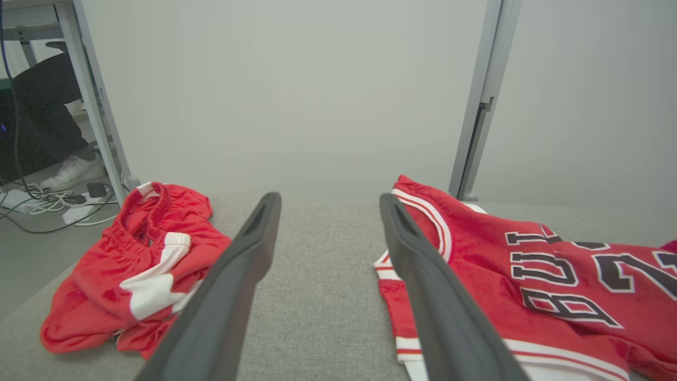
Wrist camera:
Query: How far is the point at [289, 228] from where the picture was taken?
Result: About 34.7 centimetres
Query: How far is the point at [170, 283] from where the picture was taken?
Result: About 19.9 centimetres
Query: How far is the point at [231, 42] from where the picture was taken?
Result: About 60.8 centimetres
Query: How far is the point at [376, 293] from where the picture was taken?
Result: About 24.5 centimetres
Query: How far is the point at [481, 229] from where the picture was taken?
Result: About 28.1 centimetres
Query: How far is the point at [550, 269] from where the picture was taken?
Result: About 22.2 centimetres
